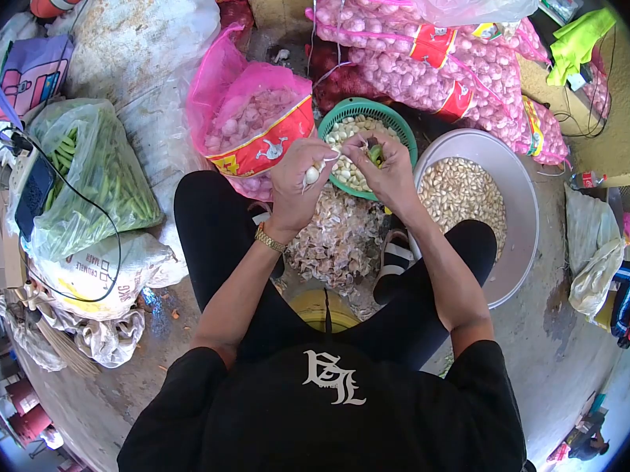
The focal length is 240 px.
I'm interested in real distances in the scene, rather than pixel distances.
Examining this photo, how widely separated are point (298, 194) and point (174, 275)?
0.530m

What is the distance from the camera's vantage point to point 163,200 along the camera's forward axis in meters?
0.477

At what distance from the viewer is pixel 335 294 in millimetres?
803

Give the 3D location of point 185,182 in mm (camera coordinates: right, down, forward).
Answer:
(-213, -88, 353)

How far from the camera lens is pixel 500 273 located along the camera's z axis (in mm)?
722

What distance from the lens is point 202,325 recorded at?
12.15 inches

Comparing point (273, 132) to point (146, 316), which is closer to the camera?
point (273, 132)

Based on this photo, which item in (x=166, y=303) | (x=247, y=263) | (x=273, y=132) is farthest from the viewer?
(x=166, y=303)

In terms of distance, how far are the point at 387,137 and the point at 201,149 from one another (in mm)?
405

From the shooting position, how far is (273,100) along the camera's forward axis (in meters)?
0.516

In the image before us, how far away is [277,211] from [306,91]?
361mm

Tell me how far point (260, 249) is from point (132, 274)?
1.021ft

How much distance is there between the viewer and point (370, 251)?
0.802 m

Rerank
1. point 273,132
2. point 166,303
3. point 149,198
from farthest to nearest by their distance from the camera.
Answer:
point 166,303 → point 273,132 → point 149,198

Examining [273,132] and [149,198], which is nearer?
[149,198]

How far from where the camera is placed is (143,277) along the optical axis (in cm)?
42.8

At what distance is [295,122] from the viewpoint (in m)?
0.500

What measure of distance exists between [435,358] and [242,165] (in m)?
0.574

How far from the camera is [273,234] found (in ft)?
1.066

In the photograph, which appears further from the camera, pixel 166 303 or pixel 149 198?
pixel 166 303

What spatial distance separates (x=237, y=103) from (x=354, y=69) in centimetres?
39.9

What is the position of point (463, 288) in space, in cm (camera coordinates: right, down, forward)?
(21.1, 7.4, 29.3)

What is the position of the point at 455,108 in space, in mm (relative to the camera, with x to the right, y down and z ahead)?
(454, -412, 610)
